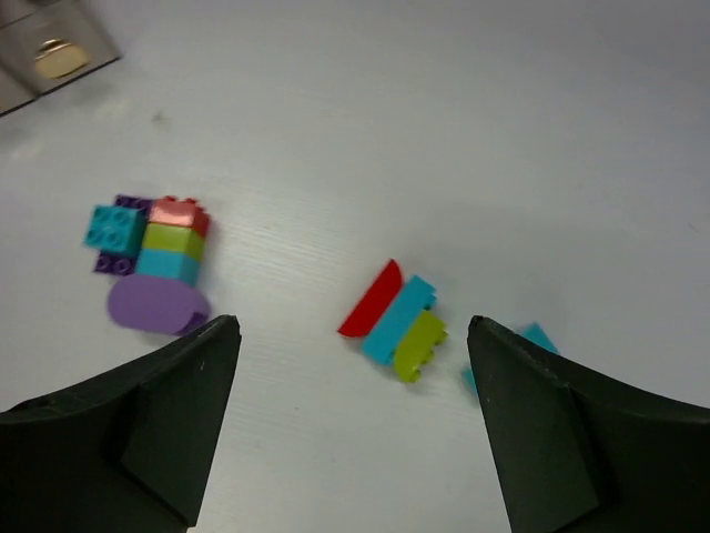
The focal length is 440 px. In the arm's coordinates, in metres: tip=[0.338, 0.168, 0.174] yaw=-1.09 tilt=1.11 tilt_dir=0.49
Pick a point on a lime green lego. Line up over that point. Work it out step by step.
Lime green lego: pixel (415, 350)
Spot straight below the gripper: (360, 350)
Error right in the image: about 0.036 m
Error up in the image: about 0.000 m
Image right, in the arm's axes = (cos(yaw), sin(yaw)) = (cos(-1.09), sin(-1.09)) = (0.462, -0.887)
Image up, in the arm's axes = (-sin(yaw), cos(yaw)) = (0.887, 0.462)
Move = error right * image right + error up * image up = 0.036 * (0.462, -0.887) + 0.000 * (0.887, 0.462) = (0.017, -0.032) m
New position = tip + move = (0.338, 0.168) + (0.017, -0.032) = (0.355, 0.136) m
Distance to move = sqrt(0.017^2 + (-0.032)^2) = 0.036 m
Already lined up (within 0.02 m)? 0.036 >= 0.02, so no
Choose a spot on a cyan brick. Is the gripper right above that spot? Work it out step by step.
Cyan brick: pixel (417, 297)
Spot straight below the gripper: (360, 350)
Error right in the image: about 0.039 m
Error up in the image: about 0.035 m
Image right, in the arm's axes = (cos(yaw), sin(yaw)) = (cos(-1.09), sin(-1.09)) = (0.462, -0.887)
Image up, in the arm's axes = (-sin(yaw), cos(yaw)) = (0.887, 0.462)
Move = error right * image right + error up * image up = 0.039 * (0.462, -0.887) + 0.035 * (0.887, 0.462) = (0.049, -0.018) m
New position = tip + move = (0.338, 0.168) + (0.049, -0.018) = (0.387, 0.150) m
Distance to move = sqrt(0.049^2 + (-0.018)^2) = 0.052 m
Lined up (within 0.02 m)? 0.052 >= 0.02, so no
